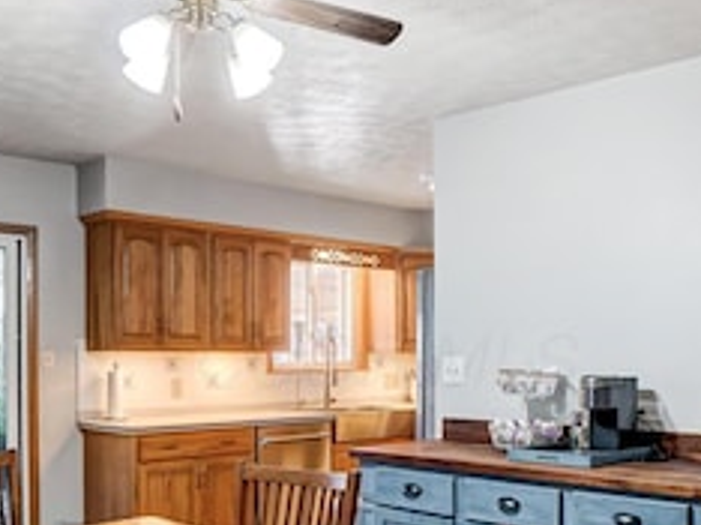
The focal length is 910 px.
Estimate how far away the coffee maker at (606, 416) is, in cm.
332.8
